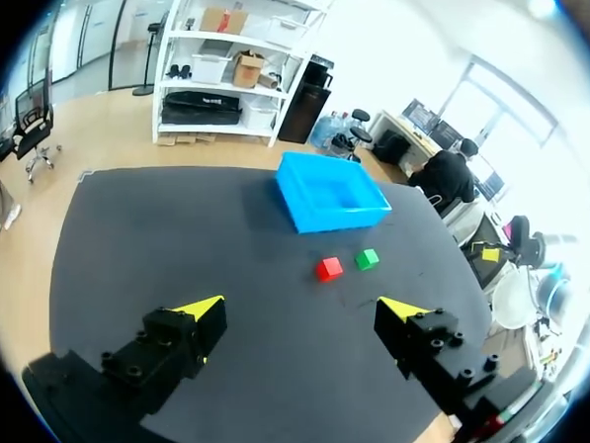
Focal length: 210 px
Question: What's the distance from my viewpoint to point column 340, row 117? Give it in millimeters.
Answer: The camera sees point column 340, row 117 at a depth of 2154 mm.

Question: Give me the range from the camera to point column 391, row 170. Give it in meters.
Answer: Point column 391, row 170 has a depth from the camera of 2.756 m.

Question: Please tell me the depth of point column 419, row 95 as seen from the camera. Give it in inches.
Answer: From the lens, point column 419, row 95 is about 87.1 in away.

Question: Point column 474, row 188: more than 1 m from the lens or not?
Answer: Yes.

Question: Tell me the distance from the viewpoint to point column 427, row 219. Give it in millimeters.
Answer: Point column 427, row 219 has a depth from the camera of 667 mm.

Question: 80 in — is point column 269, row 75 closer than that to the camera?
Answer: Yes.

